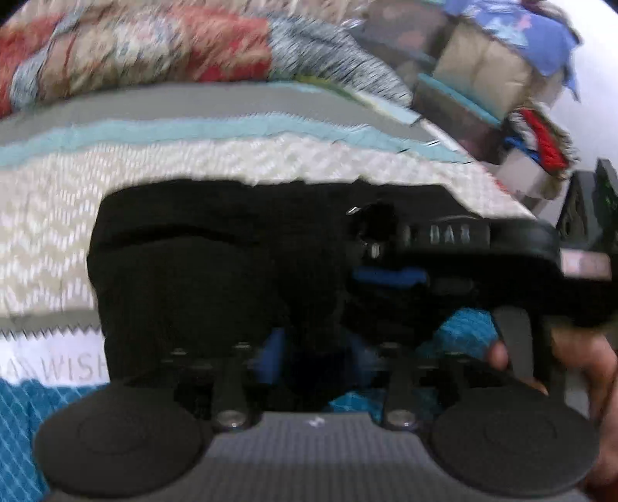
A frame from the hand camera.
Operator: For this image, is point 163,176 less than 540mm away from the camera?
Robot: yes
Operator: For this image, is point 479,72 less than 1100mm away from the camera?
Robot: yes
Operator: For this image, is point 282,134 less than 900mm away from the camera?
Robot: yes
Operator: For this image, is point 291,63 less than 1000mm away from the camera?
Robot: yes
Operator: For this image, is point 108,80 less than 900mm away from the camera?
Robot: yes
